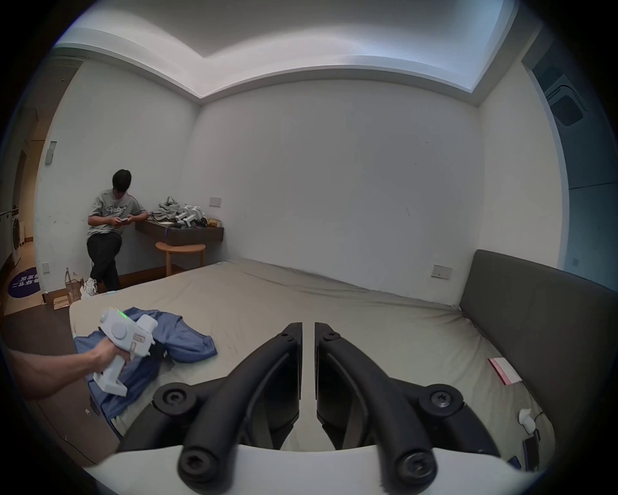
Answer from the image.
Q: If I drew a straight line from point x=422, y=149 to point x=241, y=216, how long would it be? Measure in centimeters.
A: Somewhere around 165.3 centimeters.
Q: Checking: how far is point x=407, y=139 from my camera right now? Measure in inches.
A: Somewhere near 44.1 inches.
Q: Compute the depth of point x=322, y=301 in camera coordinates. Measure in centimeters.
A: About 103.0 centimeters from the camera.
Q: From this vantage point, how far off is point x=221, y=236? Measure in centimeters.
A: It's about 167.1 centimeters away.
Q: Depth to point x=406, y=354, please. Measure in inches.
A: Estimated at 23.4 inches.
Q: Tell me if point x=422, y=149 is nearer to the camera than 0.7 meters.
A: no
